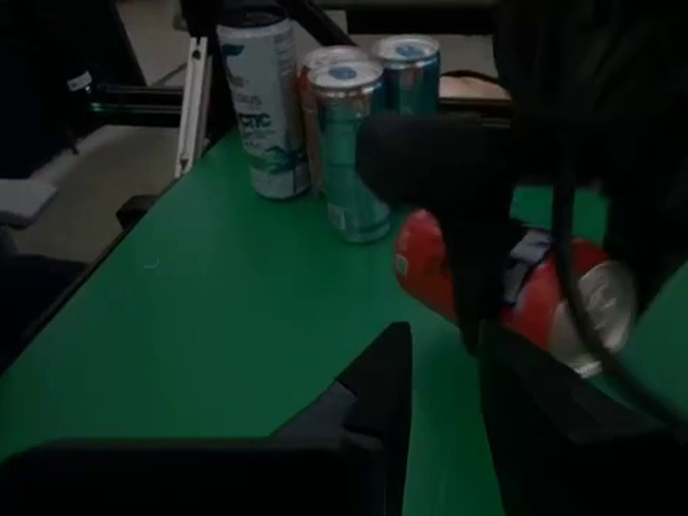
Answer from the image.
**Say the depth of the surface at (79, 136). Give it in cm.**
About 271.5 cm.

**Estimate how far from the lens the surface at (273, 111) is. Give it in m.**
About 0.390 m.

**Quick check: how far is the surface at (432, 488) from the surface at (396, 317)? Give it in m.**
About 0.119 m.

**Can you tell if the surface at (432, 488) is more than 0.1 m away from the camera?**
Yes.

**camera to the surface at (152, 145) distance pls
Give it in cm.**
About 257.0 cm.

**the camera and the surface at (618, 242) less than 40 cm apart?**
Yes.

